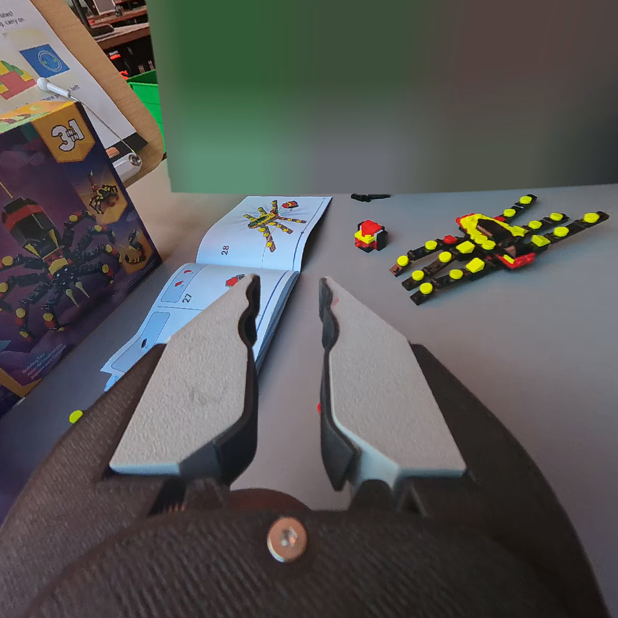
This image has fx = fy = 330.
pixel (585, 601) distance from viewpoint: 50 mm
pixel (451, 292) or pixel (568, 482) farther away: pixel (451, 292)
point-to-point distance pixel (451, 292)–pixel (315, 229): 142 mm
closer to viewer pixel (273, 488) vs pixel (76, 33): pixel (273, 488)
pixel (315, 229) camera depth: 325 mm
pixel (138, 229) depth estimate: 281 mm
pixel (138, 229) → pixel (585, 601) length: 319 mm
